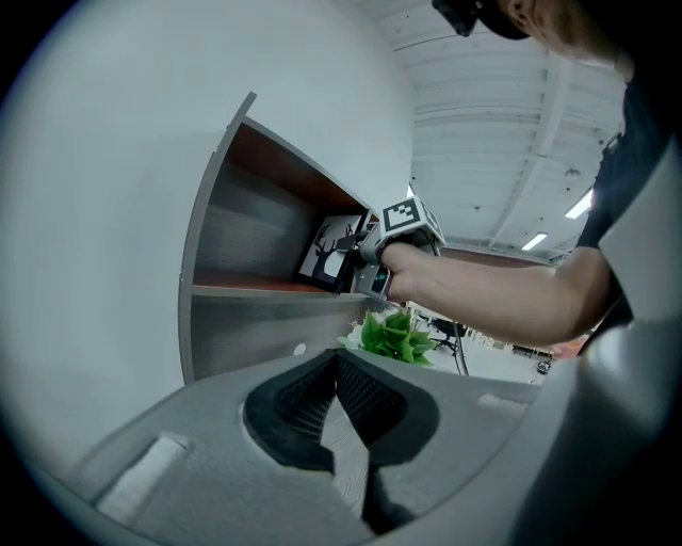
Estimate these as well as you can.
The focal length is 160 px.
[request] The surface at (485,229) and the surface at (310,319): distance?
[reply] 5.035 m.
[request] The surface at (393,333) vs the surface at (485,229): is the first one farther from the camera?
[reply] No.
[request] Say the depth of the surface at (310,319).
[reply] 0.476 m.
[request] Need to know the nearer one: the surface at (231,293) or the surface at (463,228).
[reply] The surface at (231,293).
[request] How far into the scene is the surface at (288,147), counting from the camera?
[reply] 0.191 m.
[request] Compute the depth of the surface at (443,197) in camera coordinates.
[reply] 2.768 m.
